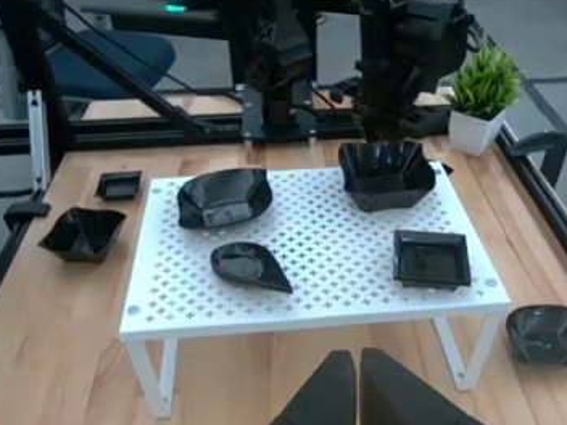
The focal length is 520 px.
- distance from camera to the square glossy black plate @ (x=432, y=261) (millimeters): 441
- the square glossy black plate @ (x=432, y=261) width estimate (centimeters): 6
